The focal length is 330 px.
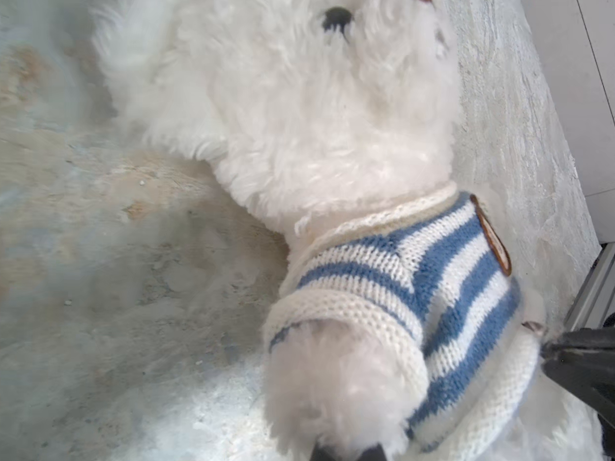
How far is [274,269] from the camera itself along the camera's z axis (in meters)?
0.18

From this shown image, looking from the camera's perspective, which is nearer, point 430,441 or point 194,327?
point 430,441

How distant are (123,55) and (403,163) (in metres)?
0.10

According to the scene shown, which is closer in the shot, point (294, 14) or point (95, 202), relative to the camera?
point (294, 14)

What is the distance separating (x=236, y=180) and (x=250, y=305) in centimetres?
6.8

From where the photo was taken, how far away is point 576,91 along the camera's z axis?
0.46m

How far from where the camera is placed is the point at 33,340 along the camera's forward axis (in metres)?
0.13

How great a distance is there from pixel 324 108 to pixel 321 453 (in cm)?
10.0

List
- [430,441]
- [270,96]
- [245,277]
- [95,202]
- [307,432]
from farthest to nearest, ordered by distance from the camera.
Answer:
[245,277] > [95,202] > [270,96] > [430,441] > [307,432]

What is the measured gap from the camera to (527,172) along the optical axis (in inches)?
14.09

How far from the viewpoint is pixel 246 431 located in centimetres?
15.7

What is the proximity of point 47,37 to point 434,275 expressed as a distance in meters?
0.18

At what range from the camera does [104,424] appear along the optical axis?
0.13 metres

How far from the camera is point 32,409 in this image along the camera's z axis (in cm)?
12.6

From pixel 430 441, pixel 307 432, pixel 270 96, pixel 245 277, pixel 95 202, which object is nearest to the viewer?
pixel 307 432

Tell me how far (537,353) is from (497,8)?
0.43 meters

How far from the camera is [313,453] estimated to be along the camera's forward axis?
0.250 feet

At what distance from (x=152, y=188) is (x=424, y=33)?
12.8 centimetres

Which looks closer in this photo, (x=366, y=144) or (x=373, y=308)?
(x=373, y=308)

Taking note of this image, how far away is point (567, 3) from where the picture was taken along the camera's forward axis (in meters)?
0.43

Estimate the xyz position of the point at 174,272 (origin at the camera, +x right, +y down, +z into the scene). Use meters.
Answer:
(-0.058, 0.018, 0.156)

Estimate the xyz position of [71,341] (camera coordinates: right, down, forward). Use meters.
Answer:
(-0.087, 0.039, 0.134)

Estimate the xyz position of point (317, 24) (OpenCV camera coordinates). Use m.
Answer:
(0.004, -0.069, 0.122)
